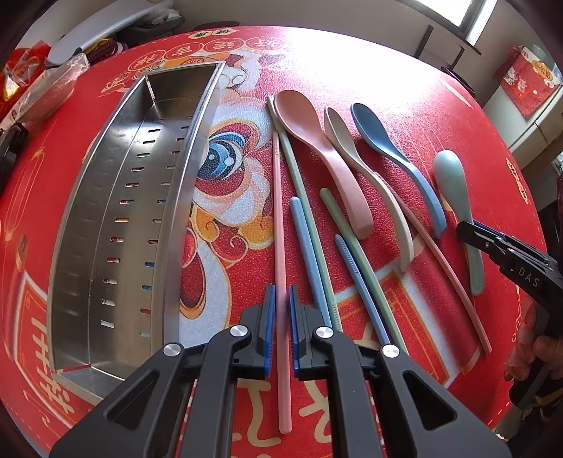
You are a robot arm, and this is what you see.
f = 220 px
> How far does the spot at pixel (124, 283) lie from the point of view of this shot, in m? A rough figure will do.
0.12
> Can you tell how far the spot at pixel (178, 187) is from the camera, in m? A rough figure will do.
0.10
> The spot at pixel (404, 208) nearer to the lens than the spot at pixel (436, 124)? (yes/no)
Yes.
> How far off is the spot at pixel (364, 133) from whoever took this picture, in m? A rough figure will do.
0.17
